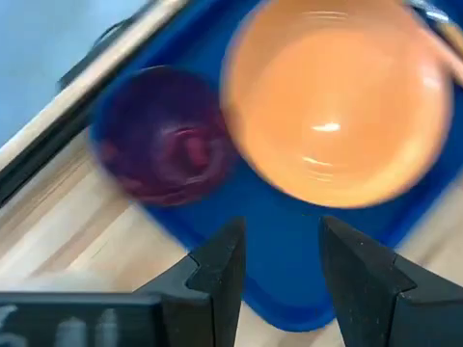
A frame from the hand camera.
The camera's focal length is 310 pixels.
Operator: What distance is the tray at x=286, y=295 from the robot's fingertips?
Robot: 0.282 metres.
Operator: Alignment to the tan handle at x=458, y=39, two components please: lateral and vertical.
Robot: Right: 0.239 metres, up: 0.086 metres.
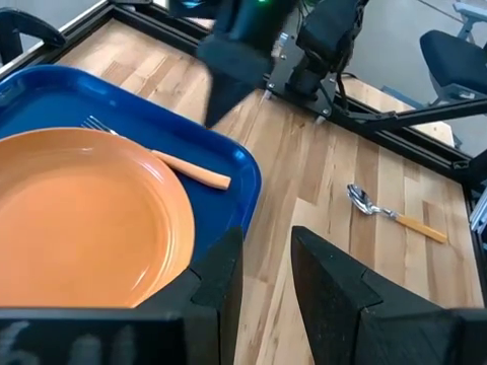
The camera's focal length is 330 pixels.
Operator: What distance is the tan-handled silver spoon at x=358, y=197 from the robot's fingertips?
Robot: 0.439 metres.
